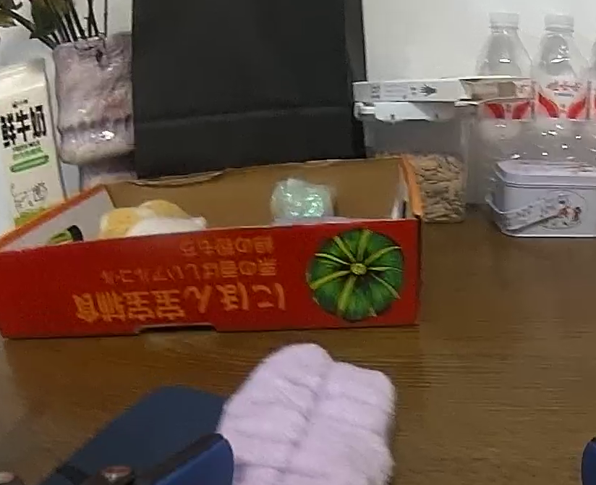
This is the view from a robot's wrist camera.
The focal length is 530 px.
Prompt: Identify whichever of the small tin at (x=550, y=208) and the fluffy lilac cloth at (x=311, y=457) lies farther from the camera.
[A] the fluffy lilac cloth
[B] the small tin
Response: B

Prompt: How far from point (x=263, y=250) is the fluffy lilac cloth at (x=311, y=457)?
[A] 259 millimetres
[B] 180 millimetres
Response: B

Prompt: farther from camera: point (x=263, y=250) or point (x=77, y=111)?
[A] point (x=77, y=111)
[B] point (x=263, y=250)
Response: A

